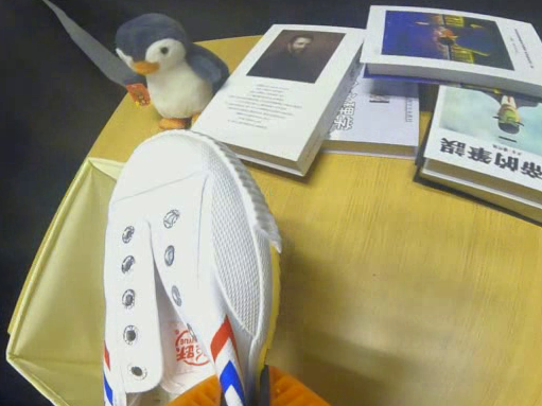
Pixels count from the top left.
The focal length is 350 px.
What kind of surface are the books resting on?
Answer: They are resting on a yellowish wooden tabletop.
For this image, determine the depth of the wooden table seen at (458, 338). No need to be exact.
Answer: 297 mm
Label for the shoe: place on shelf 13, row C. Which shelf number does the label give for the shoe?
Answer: The label says the shoe goes on shelf 13.
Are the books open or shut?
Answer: They are shut.
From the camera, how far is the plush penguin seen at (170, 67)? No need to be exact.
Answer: 452 mm
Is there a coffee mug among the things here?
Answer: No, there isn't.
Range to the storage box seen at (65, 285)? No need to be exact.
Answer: 331 mm
